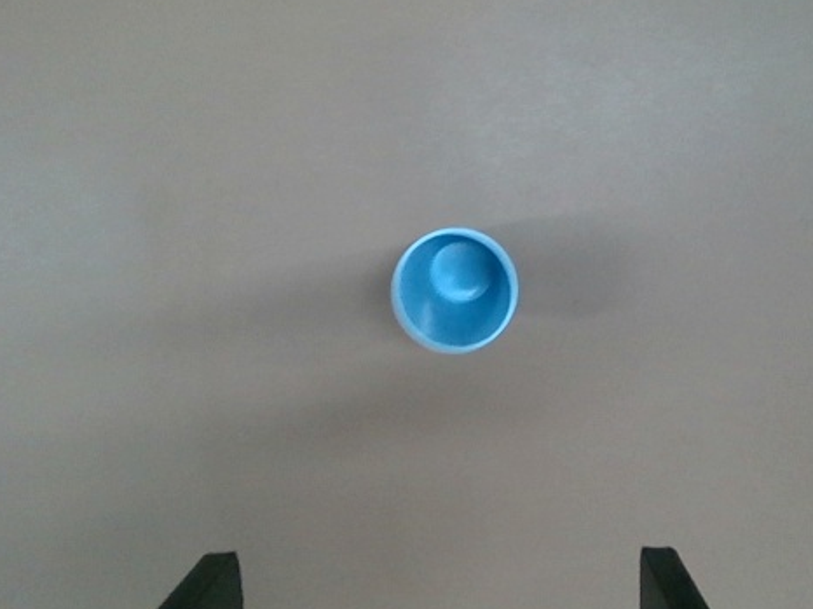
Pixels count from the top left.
How far in the gripper's pointing direction does the light-blue cup lie beyond the fingertips?
A. 774 mm
B. 369 mm
C. 176 mm
D. 1624 mm
Answer: B
With a tolerance of 28 mm, is the gripper pointed at the light-blue cup?
A. No
B. Yes
Answer: A
